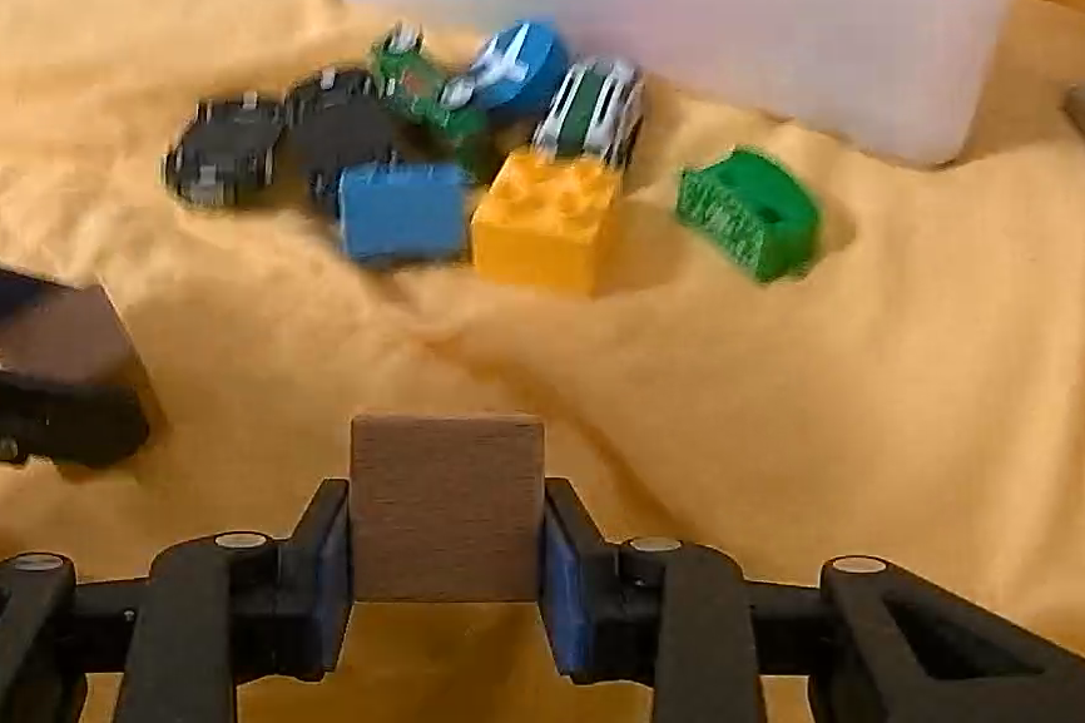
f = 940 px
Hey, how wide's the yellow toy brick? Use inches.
1.4 inches
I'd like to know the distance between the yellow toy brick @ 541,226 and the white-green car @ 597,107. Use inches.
2.2 inches
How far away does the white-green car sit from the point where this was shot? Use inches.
10.5 inches
